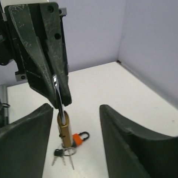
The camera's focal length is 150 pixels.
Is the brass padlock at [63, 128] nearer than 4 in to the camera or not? No
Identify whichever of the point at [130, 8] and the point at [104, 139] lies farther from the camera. The point at [130, 8] is further.
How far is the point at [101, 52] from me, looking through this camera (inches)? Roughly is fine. Roughly 37 in.
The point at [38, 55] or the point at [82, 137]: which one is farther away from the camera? Looks like the point at [82, 137].
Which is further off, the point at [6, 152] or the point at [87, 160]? The point at [87, 160] is the farther one.
